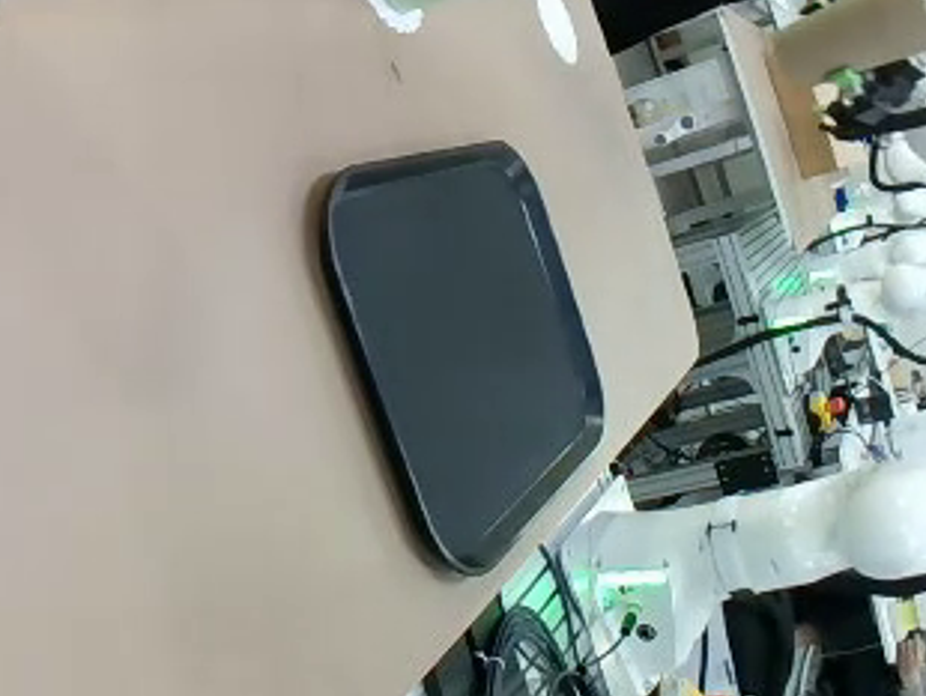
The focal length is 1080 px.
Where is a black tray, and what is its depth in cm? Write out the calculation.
Location: (446, 267)
Edge pixels: (408, 158), (528, 518)
Apparent size = sqrt((528 - 408)^2 + (518 - 158)^2) = 379 px
Physical size: about 26.3 cm
Distance = focal length * physical size / apparent size = 1080 * 26.3 / 379 = 74.9 cm
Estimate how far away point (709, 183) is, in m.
3.16
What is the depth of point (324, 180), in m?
0.63
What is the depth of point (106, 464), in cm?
42.9
